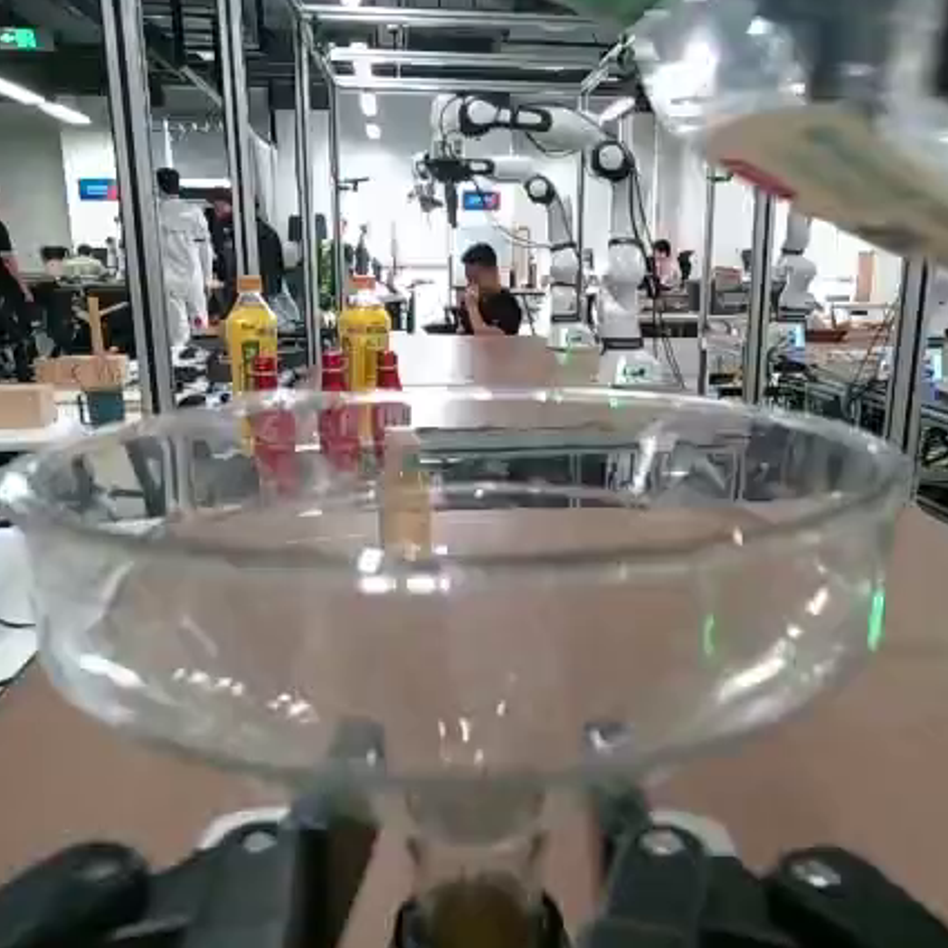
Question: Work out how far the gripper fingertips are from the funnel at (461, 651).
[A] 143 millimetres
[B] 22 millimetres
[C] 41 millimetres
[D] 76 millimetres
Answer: D

